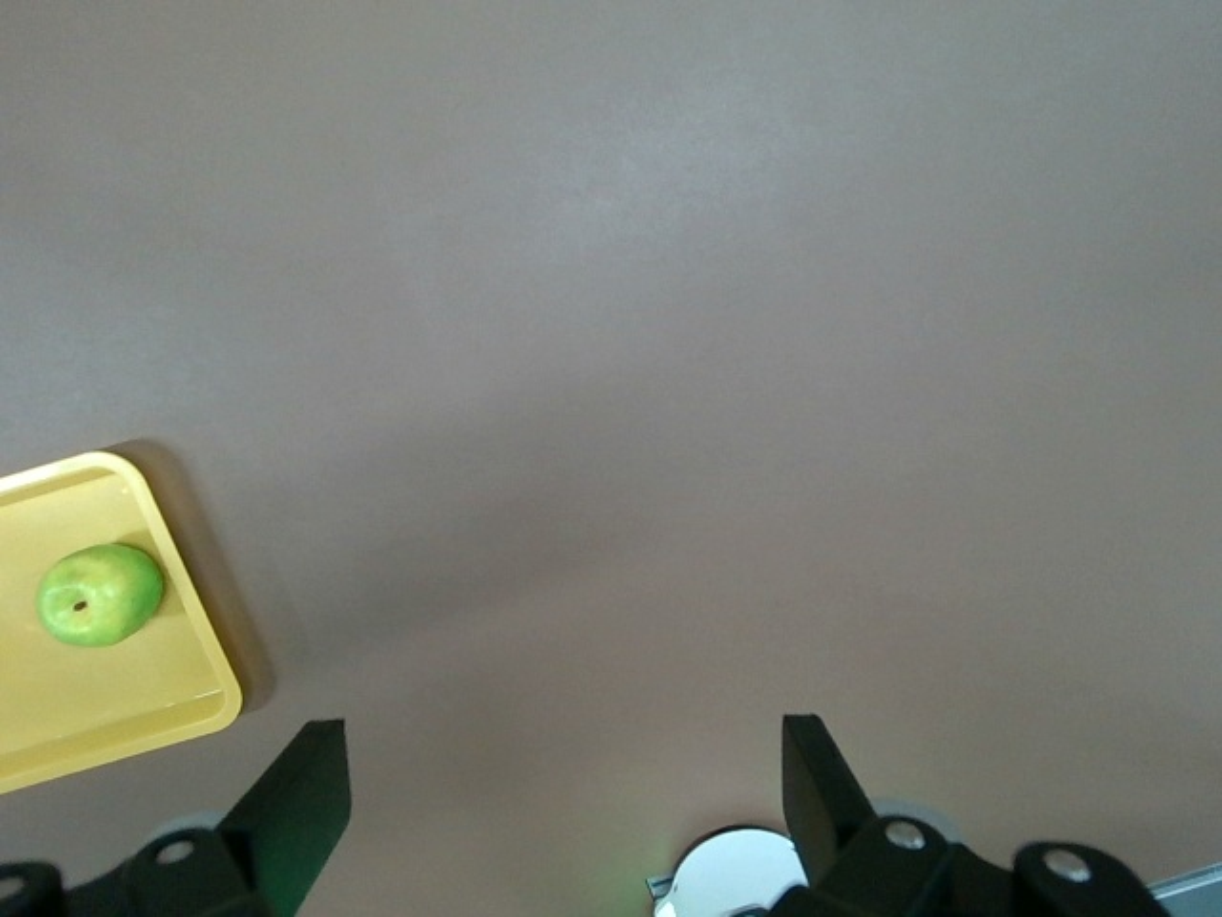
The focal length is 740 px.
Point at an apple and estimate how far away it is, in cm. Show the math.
Pixel: (100, 593)
Endpoints: (101, 545), (101, 646)
Size in pixels = 646 − 545 = 101 px
True size ≈ 8.0 cm
Depth = focal length × true size / size in pixels = 740 × 8.0 / 101 = 58.6 cm
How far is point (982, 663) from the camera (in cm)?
69.7
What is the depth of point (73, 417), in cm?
60.6
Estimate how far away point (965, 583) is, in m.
0.676
